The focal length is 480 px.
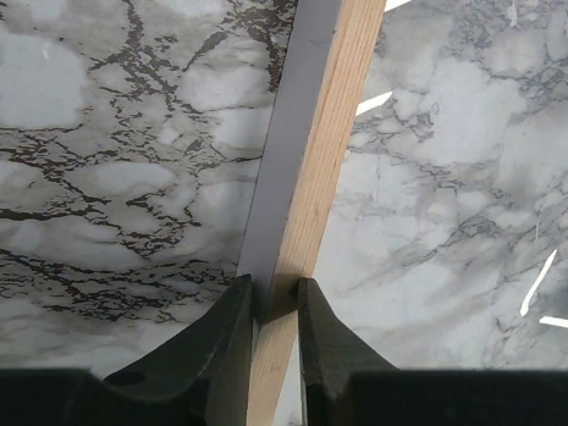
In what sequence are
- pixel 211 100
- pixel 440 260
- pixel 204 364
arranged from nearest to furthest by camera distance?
1. pixel 204 364
2. pixel 211 100
3. pixel 440 260

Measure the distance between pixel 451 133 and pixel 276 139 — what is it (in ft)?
0.283

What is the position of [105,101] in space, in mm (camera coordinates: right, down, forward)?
(-44, -27, 120)

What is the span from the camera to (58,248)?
0.413 ft

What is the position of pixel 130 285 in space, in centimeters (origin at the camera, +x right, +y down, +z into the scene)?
(-4.5, 2.1, 14.0)

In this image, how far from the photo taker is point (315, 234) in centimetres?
14.3

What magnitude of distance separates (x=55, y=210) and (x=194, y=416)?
3.25 inches

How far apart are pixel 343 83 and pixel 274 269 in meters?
0.056

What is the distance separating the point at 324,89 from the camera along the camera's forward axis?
127 millimetres

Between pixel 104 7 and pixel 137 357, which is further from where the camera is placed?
pixel 137 357

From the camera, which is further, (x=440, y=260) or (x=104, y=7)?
(x=440, y=260)

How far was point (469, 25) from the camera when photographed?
0.578 feet

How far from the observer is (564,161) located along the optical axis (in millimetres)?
248

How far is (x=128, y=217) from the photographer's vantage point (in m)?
0.133

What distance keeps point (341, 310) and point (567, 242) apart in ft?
0.570

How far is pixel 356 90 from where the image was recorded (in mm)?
133

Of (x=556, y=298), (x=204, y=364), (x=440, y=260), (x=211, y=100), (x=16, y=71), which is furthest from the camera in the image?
(x=556, y=298)

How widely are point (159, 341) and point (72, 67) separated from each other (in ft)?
0.279

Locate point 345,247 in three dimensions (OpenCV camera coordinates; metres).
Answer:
(0.023, 0.013, 0.182)

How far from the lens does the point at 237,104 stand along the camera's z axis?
13.9 centimetres

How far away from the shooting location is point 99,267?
13.4 centimetres

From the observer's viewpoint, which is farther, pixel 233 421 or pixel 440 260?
pixel 440 260

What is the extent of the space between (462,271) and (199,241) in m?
0.142
